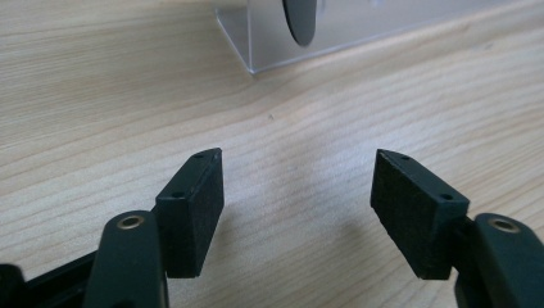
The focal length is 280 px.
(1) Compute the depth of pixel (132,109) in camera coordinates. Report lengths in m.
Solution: 0.139 m
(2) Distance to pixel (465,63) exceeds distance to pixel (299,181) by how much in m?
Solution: 0.047 m
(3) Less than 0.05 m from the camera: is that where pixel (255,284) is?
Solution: nope
